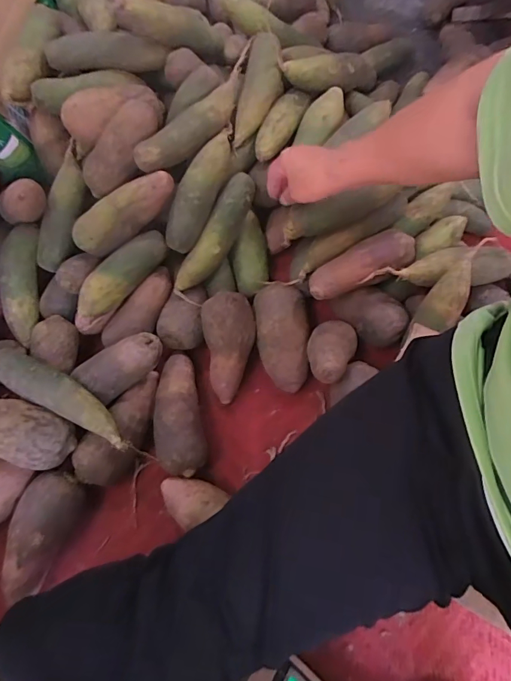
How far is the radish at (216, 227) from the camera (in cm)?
66.6
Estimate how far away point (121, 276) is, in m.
0.624
